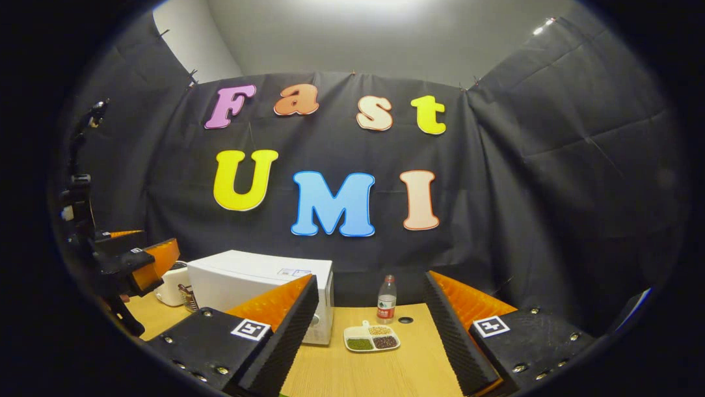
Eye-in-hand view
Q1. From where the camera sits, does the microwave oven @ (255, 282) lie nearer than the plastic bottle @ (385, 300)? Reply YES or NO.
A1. YES

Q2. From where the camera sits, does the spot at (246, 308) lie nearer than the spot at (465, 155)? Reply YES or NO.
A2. YES

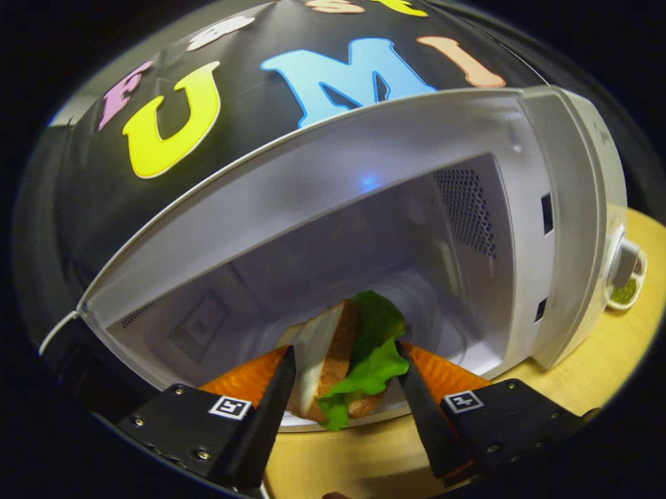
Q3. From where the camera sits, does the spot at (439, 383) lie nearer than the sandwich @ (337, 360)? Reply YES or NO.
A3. YES

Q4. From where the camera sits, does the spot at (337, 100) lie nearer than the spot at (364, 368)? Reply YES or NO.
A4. NO

